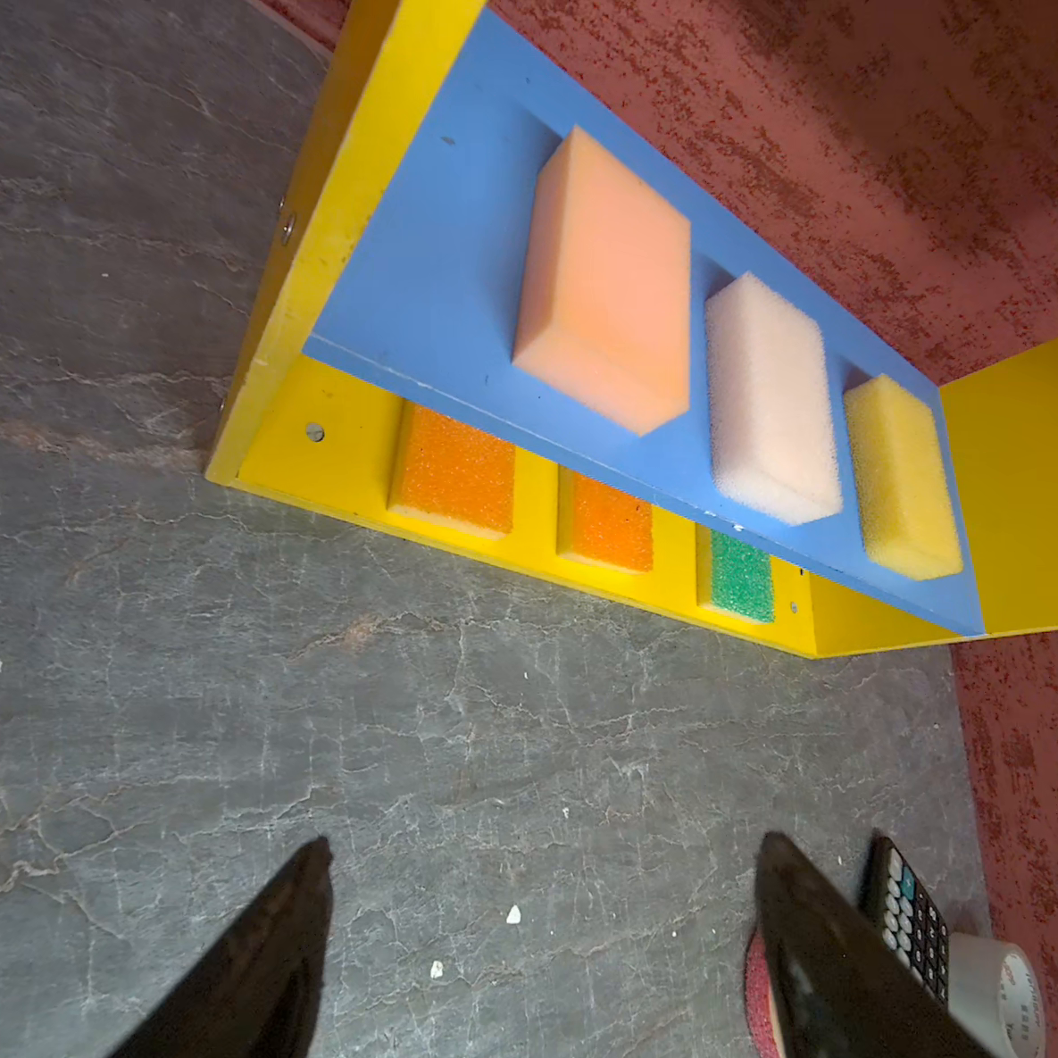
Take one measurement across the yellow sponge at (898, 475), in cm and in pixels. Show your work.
Actual size ~ 12.2 cm
Endpoints: (880, 377), (918, 579)
Size in the image = sqrt((918 - 880)**2 + (579 - 377)**2) = 206 px
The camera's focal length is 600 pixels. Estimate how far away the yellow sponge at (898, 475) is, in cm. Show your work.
Distance = focal length * actual size / size in the image = 600 * 12.2 / 206 = 35.5 cm
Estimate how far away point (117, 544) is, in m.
0.27
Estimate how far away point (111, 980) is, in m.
0.23
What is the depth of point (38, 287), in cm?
27.6
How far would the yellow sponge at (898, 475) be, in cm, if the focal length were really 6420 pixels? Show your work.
Distance = focal length * actual size / size in the image = 6420 * 12.2 / 206 = 380.2 cm
